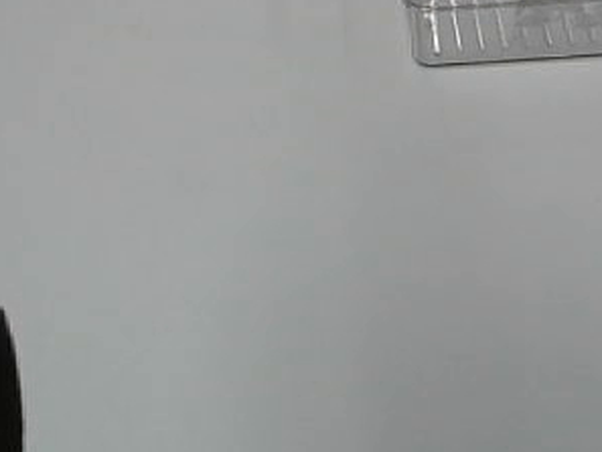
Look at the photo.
Seen from the camera, pixel 102,357 lies at a depth of 40 centimeters.
The range from the camera to pixel 315,252 is 42 centimeters.
Out of pixel 248,94 and pixel 382,339, the one further from the camera is pixel 248,94.
